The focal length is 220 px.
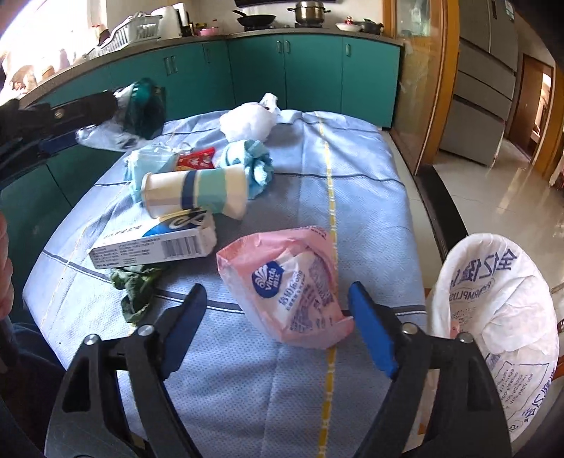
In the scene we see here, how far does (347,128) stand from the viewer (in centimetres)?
35.3

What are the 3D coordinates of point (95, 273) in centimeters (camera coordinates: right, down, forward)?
(-19.9, 4.9, 16.8)

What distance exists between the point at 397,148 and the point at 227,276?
62.52 inches

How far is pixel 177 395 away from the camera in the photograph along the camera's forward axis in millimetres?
102

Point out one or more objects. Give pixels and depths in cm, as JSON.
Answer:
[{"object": "pink wrapper", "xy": [286, 282], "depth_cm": 10.6}]

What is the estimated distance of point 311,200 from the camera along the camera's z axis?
222mm

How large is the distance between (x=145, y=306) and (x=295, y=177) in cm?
20.6

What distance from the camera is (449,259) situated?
17.3 cm

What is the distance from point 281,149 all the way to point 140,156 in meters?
0.194

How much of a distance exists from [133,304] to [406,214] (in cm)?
26.4

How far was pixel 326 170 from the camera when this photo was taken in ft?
0.842

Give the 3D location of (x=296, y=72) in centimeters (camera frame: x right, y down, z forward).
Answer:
(12.8, -112.8, 126.5)

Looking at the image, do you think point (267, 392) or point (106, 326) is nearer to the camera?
point (267, 392)

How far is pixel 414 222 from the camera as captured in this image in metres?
0.851

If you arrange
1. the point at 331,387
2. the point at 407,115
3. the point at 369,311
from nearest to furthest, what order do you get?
the point at 369,311 < the point at 331,387 < the point at 407,115

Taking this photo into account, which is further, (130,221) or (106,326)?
(130,221)

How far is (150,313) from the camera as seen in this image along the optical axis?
14.3 cm

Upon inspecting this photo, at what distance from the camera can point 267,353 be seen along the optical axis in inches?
4.92
